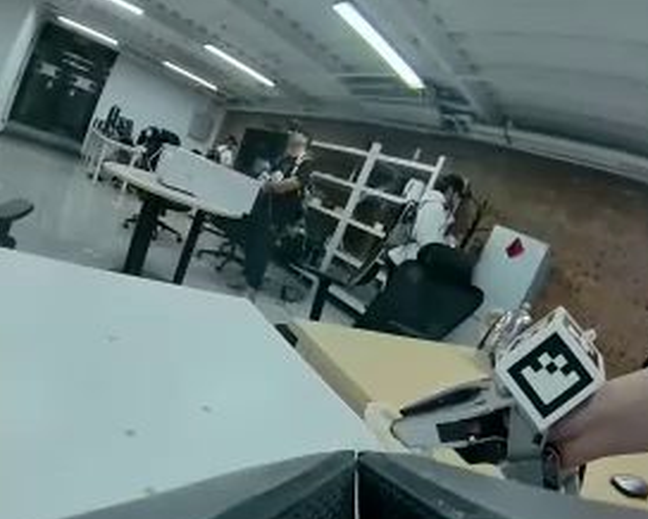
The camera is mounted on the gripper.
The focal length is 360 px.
(1) Looking from the camera, how much further away is the point at (332, 310) than the point at (615, 224), in metres? No need to be exact. Format: JSON
Solution: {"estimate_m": 1.1}
(2) depth of the point at (565, 308) relative to the point at (639, 15), how much more
Use metres. No need to be exact. Format: JSON
Solution: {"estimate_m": 1.4}
(3) How far is the point at (194, 110) from where the picture was taken, in metres? No need to be exact. Format: JSON
Solution: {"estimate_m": 5.5}
(4) How far off is the point at (570, 251) from whoever took this picture, in metres? No need to be exact. Format: JSON
Solution: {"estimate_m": 3.0}
(5) Please compute the straight-line distance between the point at (639, 15) and the point at (565, 308). Use metres. No need to be exact. Format: JSON
Solution: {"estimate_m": 2.4}
(6) Find the distance between the point at (530, 277) and the camera. Use metres. No need to be exact. Format: JSON
Solution: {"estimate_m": 2.7}
(7) Please give distance of the point at (332, 310) from the point at (194, 110). Use metres. No need to be exact. Format: JSON
Solution: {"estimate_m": 4.0}
(8) Taking depth into account, what's the distance between the point at (615, 224) and the point at (530, 277), in metres? No need to be exact. Format: JSON
Solution: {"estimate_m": 1.1}
